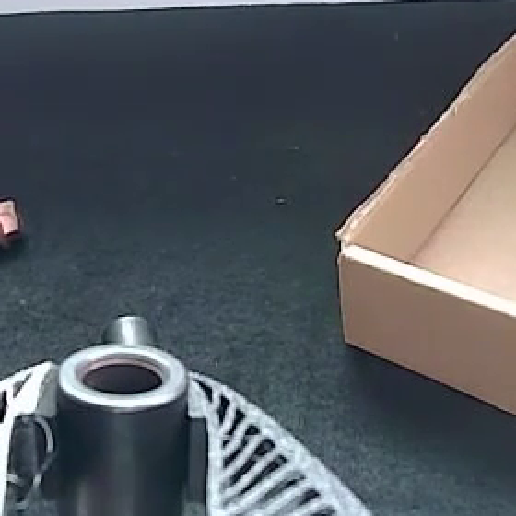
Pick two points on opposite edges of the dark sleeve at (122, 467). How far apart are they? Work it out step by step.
Real span: about 2.0 cm
Opposite edges: (54, 463), (187, 471)
Span in the image = sqrt((187 - 54)^2 + (471 - 463)^2) = 133 px
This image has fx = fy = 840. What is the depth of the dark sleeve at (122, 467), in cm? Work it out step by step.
Distance from the camera = focal length * real span / span in the image = 840 * 2.0 / 133 = 12.6 cm
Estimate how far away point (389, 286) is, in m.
0.242
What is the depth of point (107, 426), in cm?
11.9
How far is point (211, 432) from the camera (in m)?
0.120
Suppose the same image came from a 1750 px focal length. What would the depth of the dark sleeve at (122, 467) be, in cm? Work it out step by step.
Distance from the camera = focal length * real span / span in the image = 1750 * 2.0 / 133 = 26.3 cm
